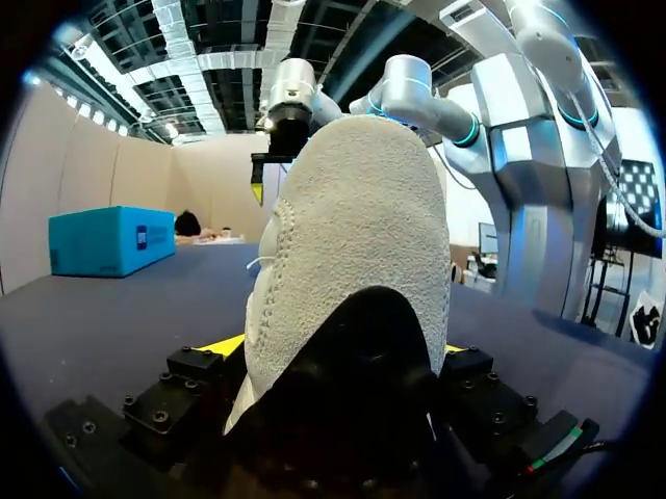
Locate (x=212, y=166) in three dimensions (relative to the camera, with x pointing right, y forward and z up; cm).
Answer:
(-130.6, 203.4, 96.8)

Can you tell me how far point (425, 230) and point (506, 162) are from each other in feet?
1.785

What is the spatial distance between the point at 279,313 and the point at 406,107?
52.3 centimetres

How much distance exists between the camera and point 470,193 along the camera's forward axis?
2.393 metres

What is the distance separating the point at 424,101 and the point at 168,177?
2.775 meters

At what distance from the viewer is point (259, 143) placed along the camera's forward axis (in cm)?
204.7

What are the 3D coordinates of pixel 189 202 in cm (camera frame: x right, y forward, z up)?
(-159.3, 206.1, 59.2)

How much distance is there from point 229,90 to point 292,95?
18.884 feet

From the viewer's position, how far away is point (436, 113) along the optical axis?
0.415 metres

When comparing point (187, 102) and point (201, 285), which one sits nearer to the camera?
point (201, 285)

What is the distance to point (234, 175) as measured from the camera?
2069mm

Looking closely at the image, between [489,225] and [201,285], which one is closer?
[201,285]

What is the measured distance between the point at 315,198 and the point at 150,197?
2.811 meters

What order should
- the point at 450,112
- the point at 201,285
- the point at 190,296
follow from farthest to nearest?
the point at 450,112 > the point at 201,285 > the point at 190,296

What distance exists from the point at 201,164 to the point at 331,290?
104.48 inches

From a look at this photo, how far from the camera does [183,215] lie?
141.7 centimetres

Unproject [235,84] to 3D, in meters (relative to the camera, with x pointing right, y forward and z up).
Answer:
(-2.337, 3.796, 4.158)

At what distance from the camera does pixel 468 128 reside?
45.7 cm

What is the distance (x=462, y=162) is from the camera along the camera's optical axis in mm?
548

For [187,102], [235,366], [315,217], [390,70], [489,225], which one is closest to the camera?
[315,217]

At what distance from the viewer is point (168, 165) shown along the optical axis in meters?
1.969

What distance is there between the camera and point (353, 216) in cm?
5.5
